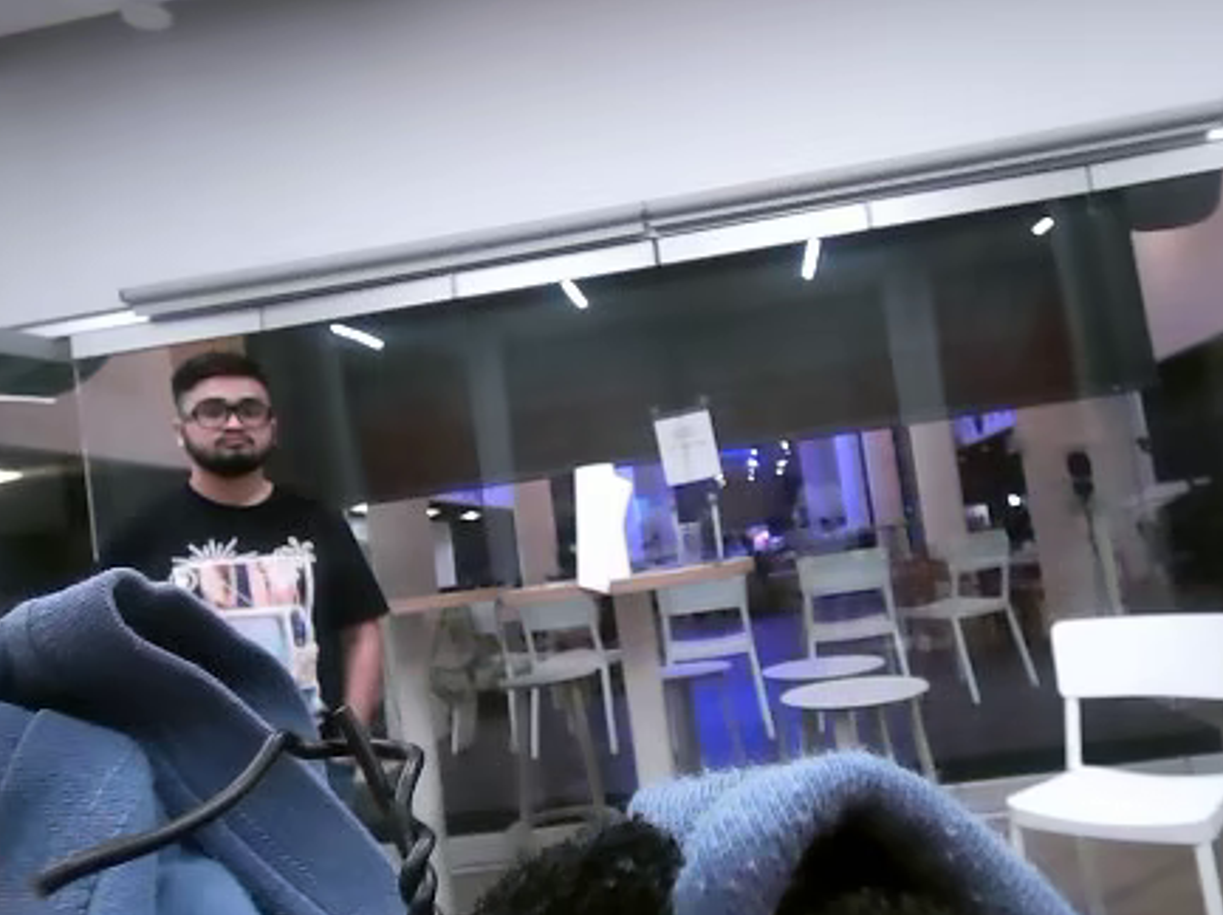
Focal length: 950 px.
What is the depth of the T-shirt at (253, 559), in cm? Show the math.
Physical size ≈ 37.6 cm
Edge pixels: (162, 500), (354, 624)
Size in pixels = √((354 − 162)² + (624 − 500)²) = 229 px
Distance from the camera = focal length × physical size / size in pixels = 950 × 37.6 / 229 = 156.0 cm
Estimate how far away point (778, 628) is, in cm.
321.5
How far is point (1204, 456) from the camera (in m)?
3.012
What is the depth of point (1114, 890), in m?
2.405
